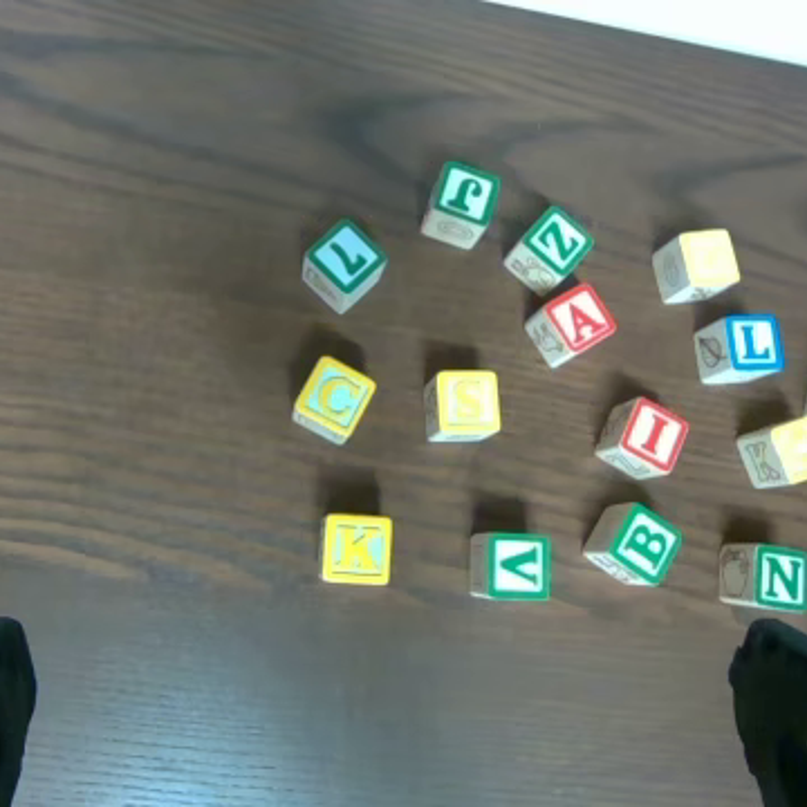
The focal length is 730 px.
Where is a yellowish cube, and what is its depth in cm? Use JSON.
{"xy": [355, 534], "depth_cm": 33.0}
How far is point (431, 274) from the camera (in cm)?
39.5
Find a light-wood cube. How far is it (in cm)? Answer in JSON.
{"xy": [787, 456], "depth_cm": 37.2}
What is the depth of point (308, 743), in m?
0.338
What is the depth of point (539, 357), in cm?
39.4
